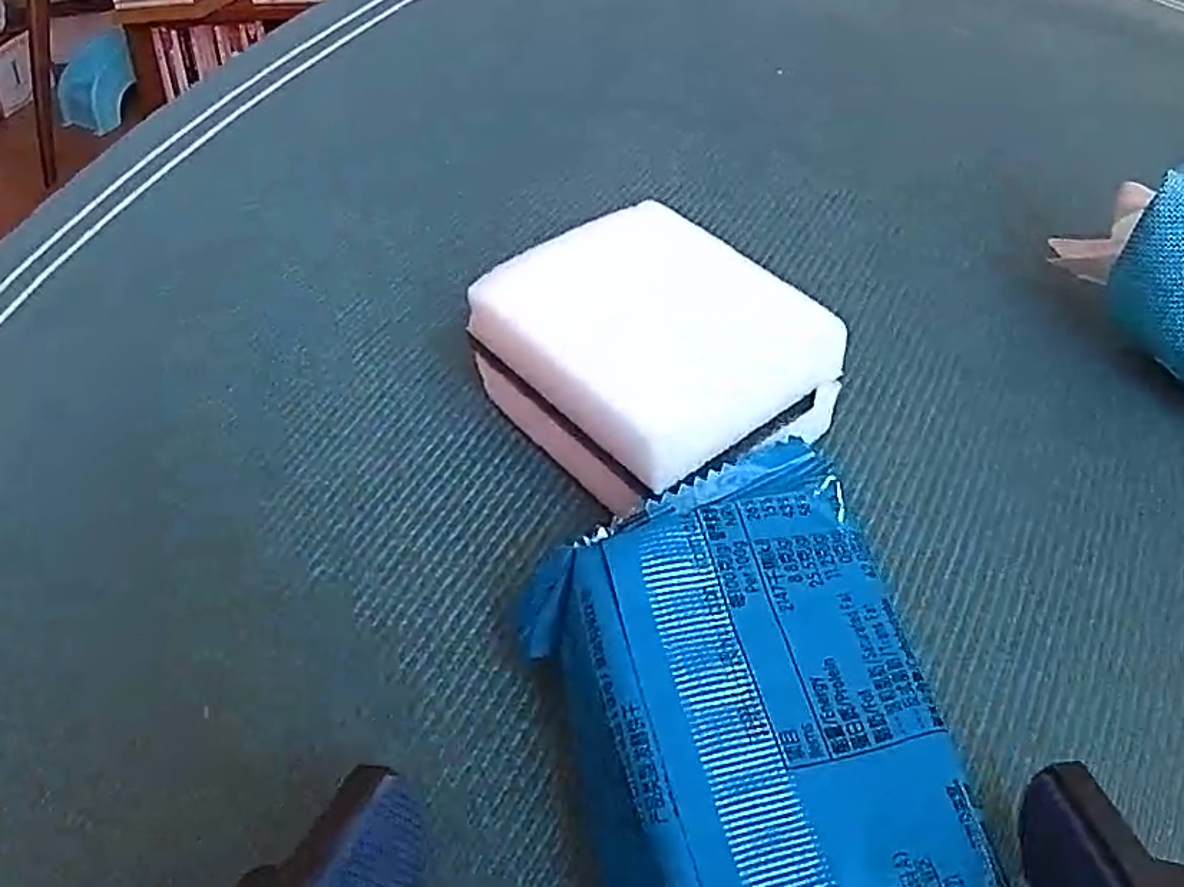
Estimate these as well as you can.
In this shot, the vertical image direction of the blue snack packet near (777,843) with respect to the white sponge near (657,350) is down.
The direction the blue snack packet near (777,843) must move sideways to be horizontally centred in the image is left.
